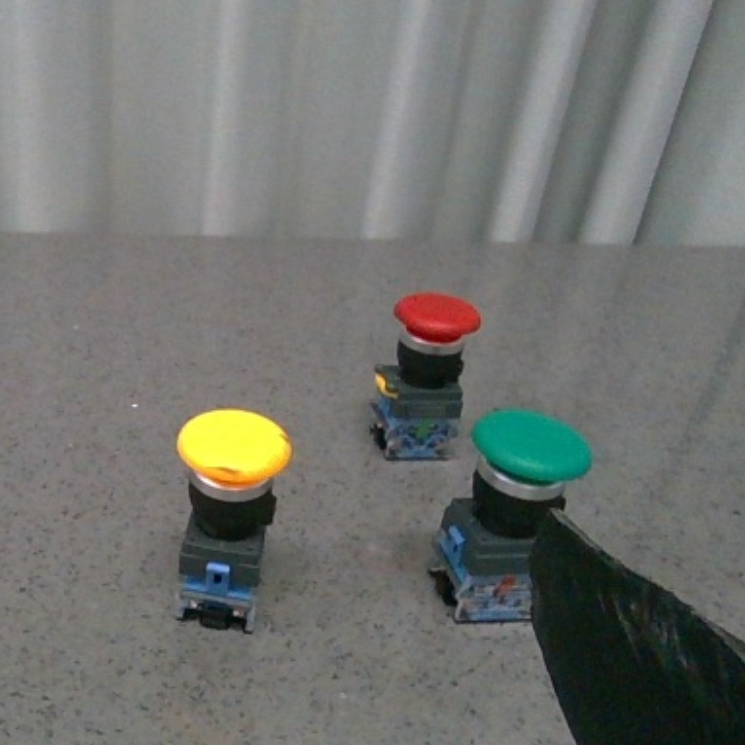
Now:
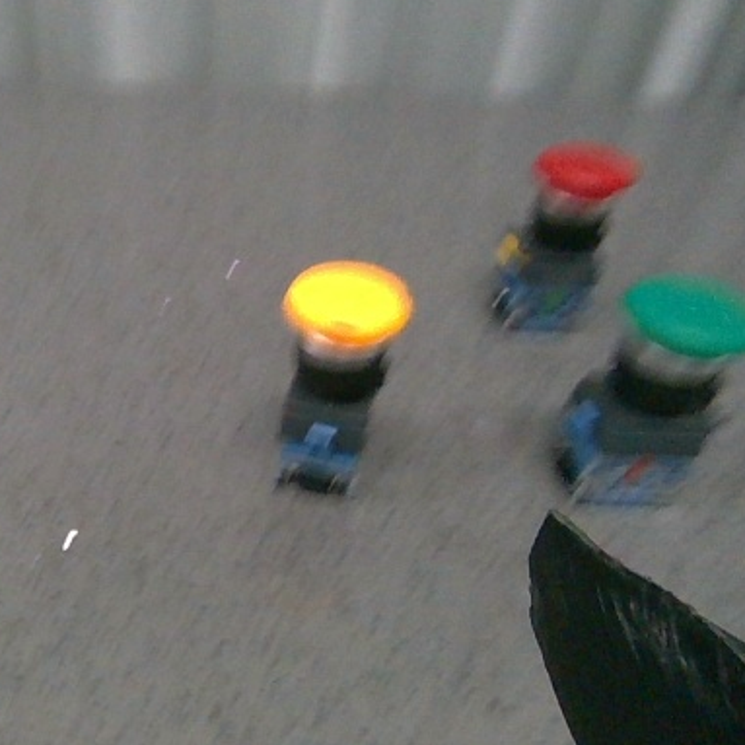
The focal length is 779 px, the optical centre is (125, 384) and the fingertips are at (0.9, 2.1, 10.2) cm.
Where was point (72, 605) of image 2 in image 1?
out of view
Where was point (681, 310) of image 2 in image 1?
[520, 443]
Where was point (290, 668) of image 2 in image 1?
out of view
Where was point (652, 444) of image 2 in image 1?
[511, 565]
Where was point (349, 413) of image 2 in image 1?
[240, 551]
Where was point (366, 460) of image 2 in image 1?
[262, 593]
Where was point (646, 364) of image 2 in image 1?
[497, 493]
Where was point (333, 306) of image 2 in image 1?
[219, 451]
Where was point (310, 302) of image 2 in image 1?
[198, 448]
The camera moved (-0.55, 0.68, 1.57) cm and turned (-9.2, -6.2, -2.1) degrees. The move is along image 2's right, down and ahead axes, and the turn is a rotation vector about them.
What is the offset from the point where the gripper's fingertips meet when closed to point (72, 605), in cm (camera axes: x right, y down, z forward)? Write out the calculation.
Match in image 1: out of view, so can't triangulate
Estimated depth ≈ 24.6 cm
Right of the camera = (x - centre x) * depth / focal length = (72 - 125) * 24.6 / 779 = -1.7 cm
Down from the camera = (y - centre y) * depth / focal length = (605 - 384) * 24.6 / 779 = 7.0 cm
From the fingertips = (right, down, depth) - fingertips = (-1.7, 7.0, 24.6) - (0.9, 2.1, 10.2) = (-2.6, 4.9, 14.4) cm
Between the fingers? no
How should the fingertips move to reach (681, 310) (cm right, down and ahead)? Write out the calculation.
Match in image 1: (520, 443)
Lens distortion: too large to triangulate
Estimated depth ≈ 23.5 cm
Right of the camera ≈ 17.0 cm
Down from the camera ≈ -2.3 cm
From the fingertips = (right, down, depth) - fingertips = (17.0, -2.3, 23.5) - (0.9, 2.1, 10.2) = (16.1, -4.4, 13.3) cm
Between the fingers? no
